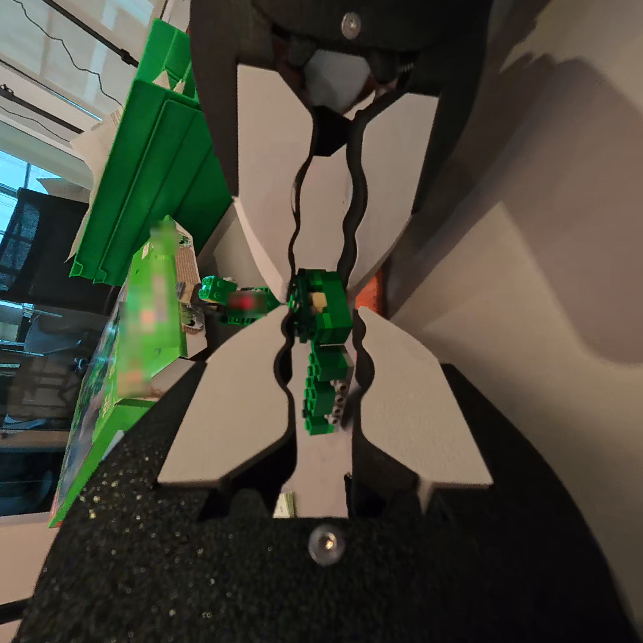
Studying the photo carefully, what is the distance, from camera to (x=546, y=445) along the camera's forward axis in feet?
0.325

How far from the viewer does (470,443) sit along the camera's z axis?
69 millimetres

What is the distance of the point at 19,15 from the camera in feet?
9.114

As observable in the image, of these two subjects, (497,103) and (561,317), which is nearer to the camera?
(561,317)

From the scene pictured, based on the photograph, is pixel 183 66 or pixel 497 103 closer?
pixel 497 103

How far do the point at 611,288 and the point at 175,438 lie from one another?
136 millimetres

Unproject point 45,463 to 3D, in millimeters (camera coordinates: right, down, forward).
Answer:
(-2621, 1356, 2869)

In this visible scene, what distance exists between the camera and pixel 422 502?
0.204 ft

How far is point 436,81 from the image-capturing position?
10.9 centimetres

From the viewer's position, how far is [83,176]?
3.463 meters

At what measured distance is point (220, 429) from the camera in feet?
0.237

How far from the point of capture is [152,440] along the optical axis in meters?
0.070

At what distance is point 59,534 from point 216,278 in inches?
6.62

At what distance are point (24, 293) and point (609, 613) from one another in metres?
1.345

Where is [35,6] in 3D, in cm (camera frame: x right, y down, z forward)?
(-246.8, -270.8, 275.8)

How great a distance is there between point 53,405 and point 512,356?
13.870 feet

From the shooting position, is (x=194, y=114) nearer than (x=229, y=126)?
No

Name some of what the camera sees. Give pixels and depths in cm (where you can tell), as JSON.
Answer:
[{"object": "green lego box", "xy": [133, 341]}, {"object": "green lego build", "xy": [324, 310], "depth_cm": 14.1}, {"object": "white table", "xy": [551, 244], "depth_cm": 11.5}, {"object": "green plastic bin", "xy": [156, 173], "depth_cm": 34.1}]
